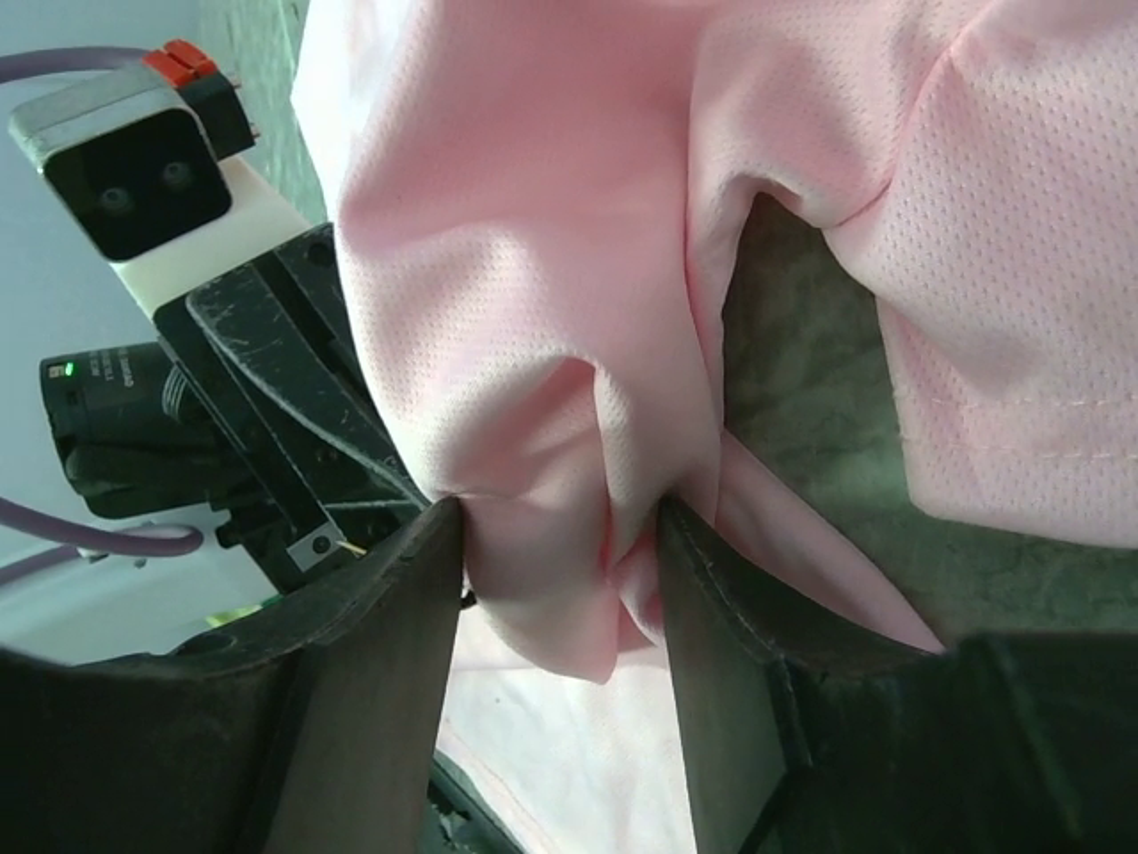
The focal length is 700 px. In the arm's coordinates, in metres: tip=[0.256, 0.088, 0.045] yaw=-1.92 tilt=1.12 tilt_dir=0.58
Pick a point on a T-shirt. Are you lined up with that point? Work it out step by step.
T-shirt: pixel (534, 267)
Going straight down, the gripper lands at: (558, 510)
Gap right in the picture ≈ 0.017 m (measured parallel to the ground, though from here the point appears left of the landing spot)
Gap up in the picture ≈ 0.053 m
Picture right, in the arm's axes = (cos(yaw), sin(yaw)) = (cos(-1.92), sin(-1.92)) = (-0.342, -0.940)
Picture up, in the arm's axes = (-sin(yaw), cos(yaw)) = (0.940, -0.342)
Move = gap right × picture right + gap up × picture up = 0.017 × (-0.342, -0.940) + 0.053 × (0.940, -0.342) = (0.044, -0.034) m
Goal = tip + move = (0.256, 0.088) + (0.044, -0.034) = (0.300, 0.054) m
Distance to move = √(0.044² + (-0.034)²) = 0.056 m
Lined up (within 0.02 m)? 0.056 ≥ 0.02, so no
